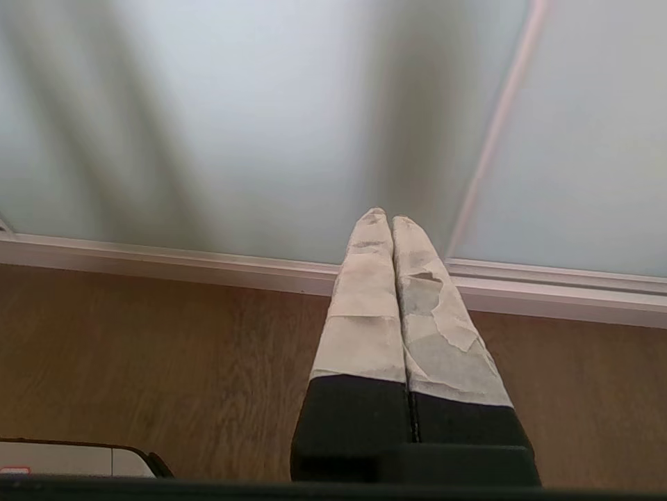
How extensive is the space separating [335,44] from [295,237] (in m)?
0.350

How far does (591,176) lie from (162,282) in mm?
753

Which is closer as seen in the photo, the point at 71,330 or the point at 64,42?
the point at 64,42

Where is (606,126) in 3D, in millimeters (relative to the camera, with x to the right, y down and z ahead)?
(331, -150, 533)

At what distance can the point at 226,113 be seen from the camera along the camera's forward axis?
56.8cm

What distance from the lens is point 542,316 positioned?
85.0 centimetres

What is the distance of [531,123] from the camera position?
538mm

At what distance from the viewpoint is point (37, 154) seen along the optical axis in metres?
0.665

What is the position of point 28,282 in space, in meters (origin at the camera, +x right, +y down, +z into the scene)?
(-0.588, 0.061, 0.868)

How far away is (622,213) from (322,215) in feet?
1.478

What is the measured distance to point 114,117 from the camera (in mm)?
591

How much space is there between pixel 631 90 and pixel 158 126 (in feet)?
1.901

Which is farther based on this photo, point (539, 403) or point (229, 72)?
point (539, 403)

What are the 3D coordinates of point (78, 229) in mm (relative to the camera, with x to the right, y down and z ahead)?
(-457, -37, 807)

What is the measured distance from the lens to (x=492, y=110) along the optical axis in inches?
20.79

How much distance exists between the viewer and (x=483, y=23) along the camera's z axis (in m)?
0.447

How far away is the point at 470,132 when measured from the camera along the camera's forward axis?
556 mm

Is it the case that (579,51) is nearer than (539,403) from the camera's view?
Yes

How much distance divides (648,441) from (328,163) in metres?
0.700

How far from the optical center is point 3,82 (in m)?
0.565

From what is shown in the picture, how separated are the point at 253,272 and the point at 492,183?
0.447 metres
